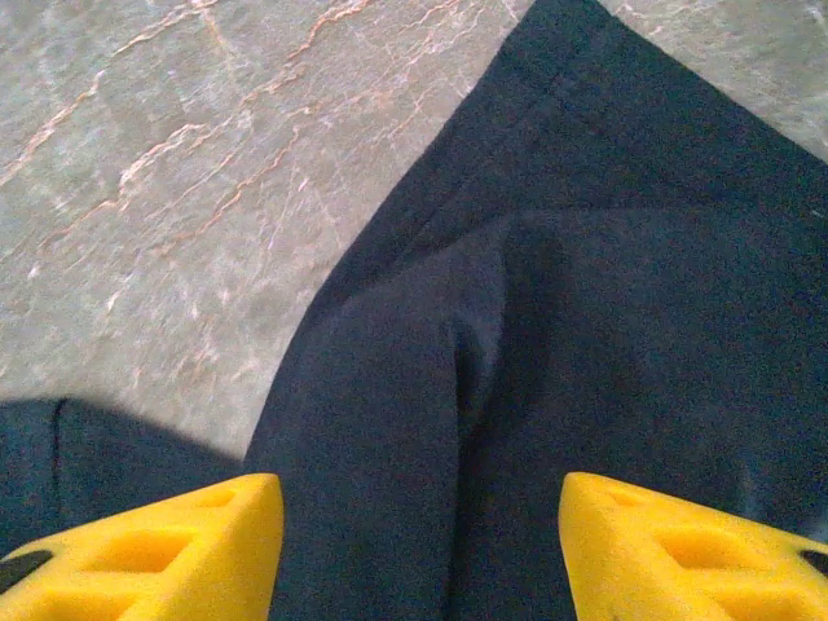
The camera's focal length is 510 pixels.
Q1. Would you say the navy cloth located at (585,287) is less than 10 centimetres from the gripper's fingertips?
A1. yes

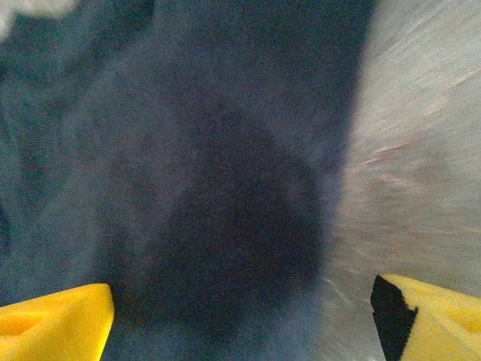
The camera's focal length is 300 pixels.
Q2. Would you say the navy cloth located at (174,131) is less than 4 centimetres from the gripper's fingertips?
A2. no

